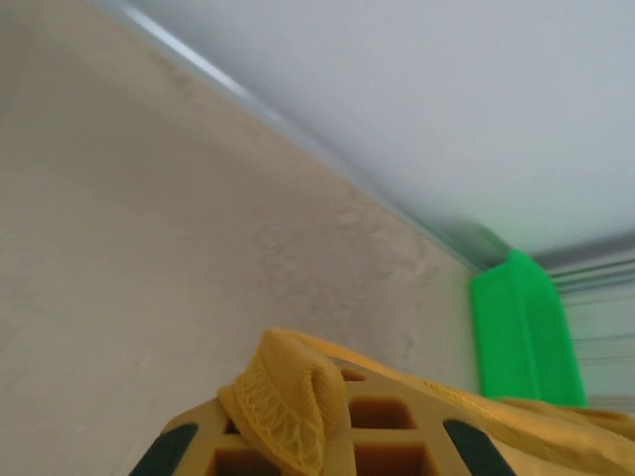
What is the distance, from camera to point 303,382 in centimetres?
7.3

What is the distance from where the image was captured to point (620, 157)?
0.599 meters

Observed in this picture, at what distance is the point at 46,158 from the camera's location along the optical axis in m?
0.284

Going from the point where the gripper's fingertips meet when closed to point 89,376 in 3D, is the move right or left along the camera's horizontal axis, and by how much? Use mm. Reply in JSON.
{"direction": "left", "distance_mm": 155}

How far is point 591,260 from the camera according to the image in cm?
80.8

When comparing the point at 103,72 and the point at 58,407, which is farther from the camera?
the point at 103,72

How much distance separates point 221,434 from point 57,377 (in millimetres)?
253

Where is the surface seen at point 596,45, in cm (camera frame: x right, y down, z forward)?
(33.0, -22.2, 44.6)

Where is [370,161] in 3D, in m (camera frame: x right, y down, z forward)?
(0.097, -0.127, 0.659)

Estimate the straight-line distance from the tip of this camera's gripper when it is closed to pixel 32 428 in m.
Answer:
0.239

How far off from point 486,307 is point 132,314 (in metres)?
0.605

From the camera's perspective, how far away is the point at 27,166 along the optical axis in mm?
274

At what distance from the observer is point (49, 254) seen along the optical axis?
26.8 cm

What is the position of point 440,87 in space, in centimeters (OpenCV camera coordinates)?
(17.0, -19.8, 51.6)

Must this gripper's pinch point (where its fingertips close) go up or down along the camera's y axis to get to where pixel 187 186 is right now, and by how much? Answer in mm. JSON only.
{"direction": "up", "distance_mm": 80}

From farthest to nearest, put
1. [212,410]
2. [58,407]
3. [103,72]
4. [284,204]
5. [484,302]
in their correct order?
[484,302] → [284,204] → [103,72] → [58,407] → [212,410]

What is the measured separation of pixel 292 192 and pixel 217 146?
105mm

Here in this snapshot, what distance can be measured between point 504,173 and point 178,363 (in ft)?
1.950

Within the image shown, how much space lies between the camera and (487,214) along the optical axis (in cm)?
77.2

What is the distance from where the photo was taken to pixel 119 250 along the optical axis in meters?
0.303

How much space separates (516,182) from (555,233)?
0.738 ft

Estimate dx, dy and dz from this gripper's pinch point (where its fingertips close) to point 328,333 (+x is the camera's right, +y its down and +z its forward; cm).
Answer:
(1.7, 7.8, 34.7)

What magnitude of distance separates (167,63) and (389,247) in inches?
14.94

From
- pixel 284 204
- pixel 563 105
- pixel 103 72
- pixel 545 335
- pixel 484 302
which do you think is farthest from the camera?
pixel 545 335

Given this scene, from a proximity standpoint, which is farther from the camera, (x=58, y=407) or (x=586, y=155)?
(x=586, y=155)

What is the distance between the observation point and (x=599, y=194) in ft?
2.250
